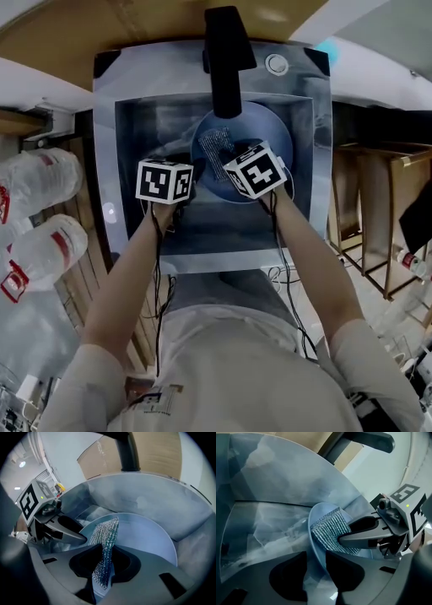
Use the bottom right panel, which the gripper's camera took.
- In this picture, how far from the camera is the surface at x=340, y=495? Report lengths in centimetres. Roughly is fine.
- 22 centimetres.
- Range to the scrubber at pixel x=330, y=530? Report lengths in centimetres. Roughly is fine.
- 13 centimetres.
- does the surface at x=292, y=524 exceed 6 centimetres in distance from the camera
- Yes.
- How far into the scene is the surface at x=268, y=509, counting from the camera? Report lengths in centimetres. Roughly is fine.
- 11 centimetres.
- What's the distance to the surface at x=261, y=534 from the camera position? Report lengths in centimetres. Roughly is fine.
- 7 centimetres.
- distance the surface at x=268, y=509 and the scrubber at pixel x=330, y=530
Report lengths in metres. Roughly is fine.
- 0.14 metres.
